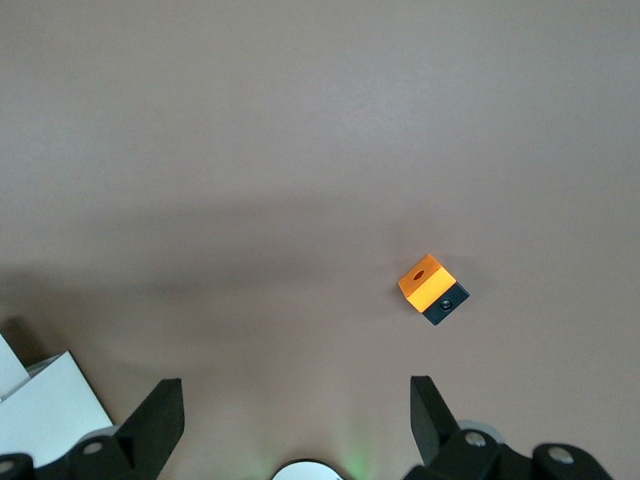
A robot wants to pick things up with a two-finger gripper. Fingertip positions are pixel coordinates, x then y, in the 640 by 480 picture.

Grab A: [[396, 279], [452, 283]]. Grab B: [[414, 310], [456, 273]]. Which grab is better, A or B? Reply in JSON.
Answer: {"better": "B", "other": "finger_hits_object"}

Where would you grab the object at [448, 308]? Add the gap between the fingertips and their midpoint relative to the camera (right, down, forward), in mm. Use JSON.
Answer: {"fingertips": [[413, 309], [457, 272]], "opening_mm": 89, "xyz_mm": [175, 77, 602]}

